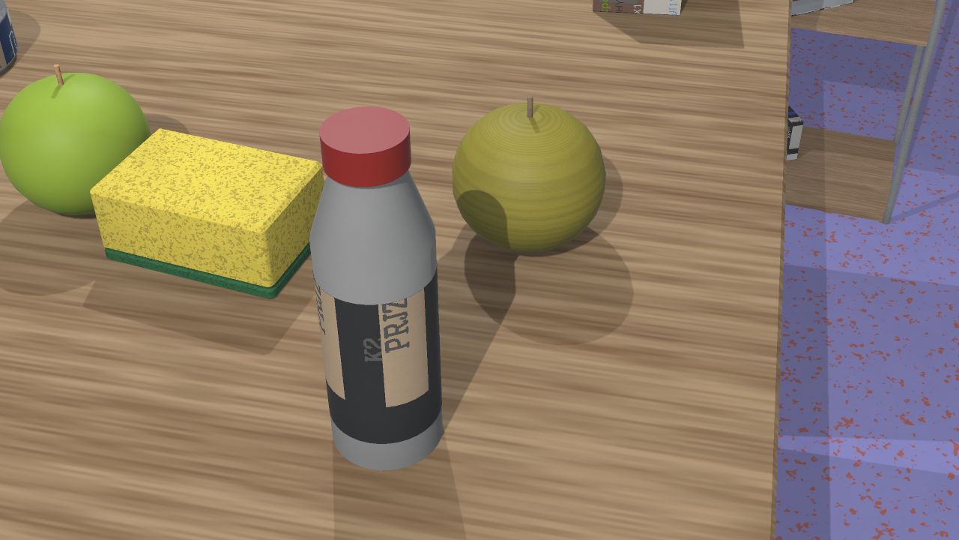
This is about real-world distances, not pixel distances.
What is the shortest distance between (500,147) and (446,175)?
97 mm

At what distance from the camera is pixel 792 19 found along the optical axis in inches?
68.02

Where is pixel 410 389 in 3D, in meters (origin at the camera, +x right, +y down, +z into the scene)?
(-0.026, 0.045, 0.438)

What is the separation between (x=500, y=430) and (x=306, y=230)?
149mm

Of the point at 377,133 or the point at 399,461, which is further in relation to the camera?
the point at 399,461

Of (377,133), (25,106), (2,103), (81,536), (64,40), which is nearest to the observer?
(377,133)

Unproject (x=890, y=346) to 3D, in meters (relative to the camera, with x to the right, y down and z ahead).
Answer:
(0.570, 0.107, 1.632)

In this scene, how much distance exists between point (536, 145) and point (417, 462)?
155 mm

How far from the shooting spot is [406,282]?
16.04 inches

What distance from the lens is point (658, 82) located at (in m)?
0.701

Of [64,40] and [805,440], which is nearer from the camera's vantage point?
[64,40]

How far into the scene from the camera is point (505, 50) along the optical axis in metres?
0.734

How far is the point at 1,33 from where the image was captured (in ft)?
2.311

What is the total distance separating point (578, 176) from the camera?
0.532m

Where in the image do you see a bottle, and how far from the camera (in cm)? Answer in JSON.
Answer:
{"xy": [377, 292], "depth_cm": 40.5}

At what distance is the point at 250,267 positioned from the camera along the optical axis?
0.534m

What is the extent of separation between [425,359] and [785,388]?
1216 mm

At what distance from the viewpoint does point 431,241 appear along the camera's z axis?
0.412 m
